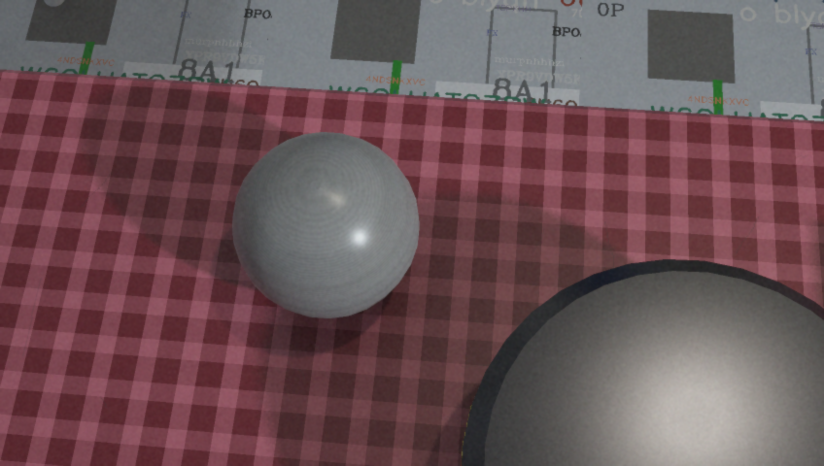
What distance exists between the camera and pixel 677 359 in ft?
0.62

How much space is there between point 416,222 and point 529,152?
0.04 metres

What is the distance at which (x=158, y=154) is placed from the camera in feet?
0.81

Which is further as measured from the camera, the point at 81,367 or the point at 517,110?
the point at 517,110

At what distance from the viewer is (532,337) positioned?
191 mm

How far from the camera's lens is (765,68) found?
3.993 feet

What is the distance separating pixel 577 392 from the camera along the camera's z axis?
0.19 metres

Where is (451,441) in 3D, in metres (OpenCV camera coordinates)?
(0.008, 0.045, 0.219)

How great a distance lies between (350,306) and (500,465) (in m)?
0.05

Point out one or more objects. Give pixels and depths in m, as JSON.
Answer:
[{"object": "ball", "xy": [326, 224], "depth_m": 0.198}]

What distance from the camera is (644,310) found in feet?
0.63

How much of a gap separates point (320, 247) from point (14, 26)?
3.968 feet

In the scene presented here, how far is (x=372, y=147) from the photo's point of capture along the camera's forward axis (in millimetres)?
212

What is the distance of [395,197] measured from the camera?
206 millimetres

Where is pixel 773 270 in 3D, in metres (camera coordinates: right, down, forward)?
(0.083, 0.009, 0.231)

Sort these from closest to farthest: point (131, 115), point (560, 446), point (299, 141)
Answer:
point (560, 446), point (299, 141), point (131, 115)

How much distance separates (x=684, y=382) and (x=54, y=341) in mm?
138

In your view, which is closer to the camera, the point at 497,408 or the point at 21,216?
the point at 497,408
